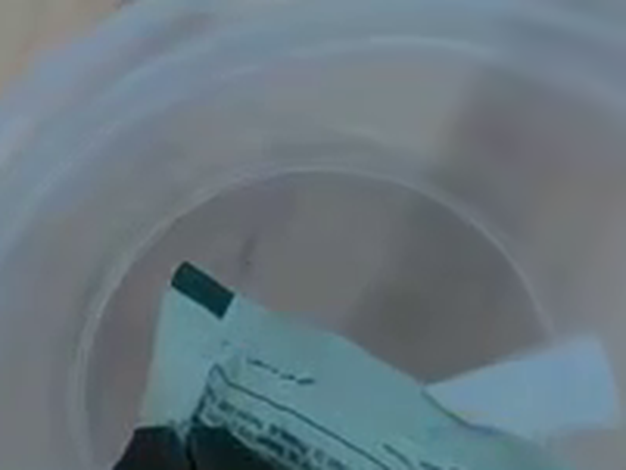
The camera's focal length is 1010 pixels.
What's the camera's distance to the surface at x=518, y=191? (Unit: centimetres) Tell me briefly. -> Close to 14.4 cm.
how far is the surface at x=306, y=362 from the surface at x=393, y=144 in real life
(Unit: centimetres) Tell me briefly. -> The distance is about 4.3 cm.
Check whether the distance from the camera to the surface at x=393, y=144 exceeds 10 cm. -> Yes
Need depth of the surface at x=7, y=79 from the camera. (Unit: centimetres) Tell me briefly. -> That's 13.2 cm.
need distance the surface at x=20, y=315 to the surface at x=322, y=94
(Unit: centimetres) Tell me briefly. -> I get 5.1 cm.
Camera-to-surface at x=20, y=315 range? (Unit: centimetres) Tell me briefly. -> Depth: 13.8 cm.
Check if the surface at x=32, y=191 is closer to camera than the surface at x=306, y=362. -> No
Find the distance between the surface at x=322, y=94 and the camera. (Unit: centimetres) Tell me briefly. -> The depth is 13.9 cm.
